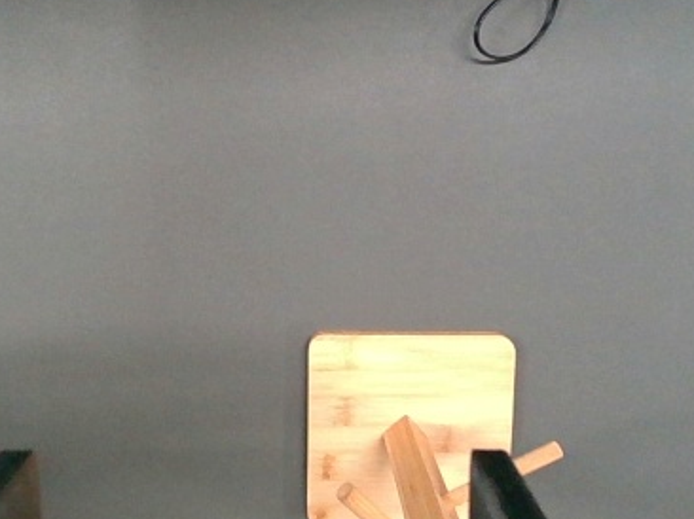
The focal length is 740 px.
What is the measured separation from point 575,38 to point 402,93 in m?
0.136

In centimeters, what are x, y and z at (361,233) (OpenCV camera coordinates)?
(1.0, -2.0, 57.0)

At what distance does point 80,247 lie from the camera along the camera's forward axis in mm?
558

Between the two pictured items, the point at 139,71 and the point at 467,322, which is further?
the point at 467,322

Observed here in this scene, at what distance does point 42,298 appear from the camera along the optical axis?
1.846ft

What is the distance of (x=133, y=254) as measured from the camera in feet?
1.842

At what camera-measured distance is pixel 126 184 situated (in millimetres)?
553

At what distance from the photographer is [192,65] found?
1.779 feet

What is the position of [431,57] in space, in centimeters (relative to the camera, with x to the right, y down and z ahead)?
(6.3, -15.3, 55.3)

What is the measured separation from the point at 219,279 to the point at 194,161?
93 millimetres

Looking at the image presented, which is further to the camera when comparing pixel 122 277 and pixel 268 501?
pixel 268 501

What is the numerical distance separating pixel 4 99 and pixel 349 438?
0.374m

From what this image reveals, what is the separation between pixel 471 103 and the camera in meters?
0.560

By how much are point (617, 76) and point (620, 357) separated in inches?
8.58

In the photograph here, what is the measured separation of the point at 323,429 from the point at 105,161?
0.267 metres

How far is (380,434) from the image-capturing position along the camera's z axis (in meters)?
0.583

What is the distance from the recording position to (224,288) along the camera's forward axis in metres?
0.570

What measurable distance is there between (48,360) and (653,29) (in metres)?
0.532

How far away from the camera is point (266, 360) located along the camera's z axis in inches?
22.90

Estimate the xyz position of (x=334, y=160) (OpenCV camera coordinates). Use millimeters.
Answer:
(-10, -77, 560)

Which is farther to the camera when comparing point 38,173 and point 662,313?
point 662,313
